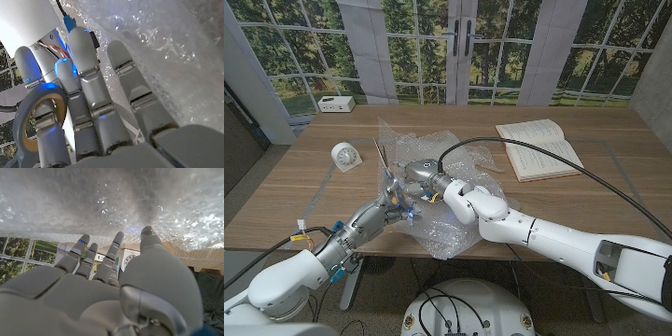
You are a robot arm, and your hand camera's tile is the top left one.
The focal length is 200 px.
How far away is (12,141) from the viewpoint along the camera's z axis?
2.494 feet

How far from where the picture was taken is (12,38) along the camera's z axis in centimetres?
20.7

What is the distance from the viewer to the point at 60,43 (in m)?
0.240

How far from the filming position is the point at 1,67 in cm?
95.8

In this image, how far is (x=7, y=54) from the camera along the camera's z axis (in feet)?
3.279

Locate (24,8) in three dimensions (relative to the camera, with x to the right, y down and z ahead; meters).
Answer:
(-0.091, -0.074, 0.201)

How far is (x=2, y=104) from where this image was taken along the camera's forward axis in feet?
2.780

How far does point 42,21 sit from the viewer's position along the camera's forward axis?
0.216 m

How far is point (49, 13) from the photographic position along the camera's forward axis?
0.740 feet

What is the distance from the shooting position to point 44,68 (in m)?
0.226

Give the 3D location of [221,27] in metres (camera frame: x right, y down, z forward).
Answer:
(0.074, -0.036, 0.182)

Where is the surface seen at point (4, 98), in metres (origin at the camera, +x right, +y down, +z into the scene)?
(-0.510, 0.059, 0.864)
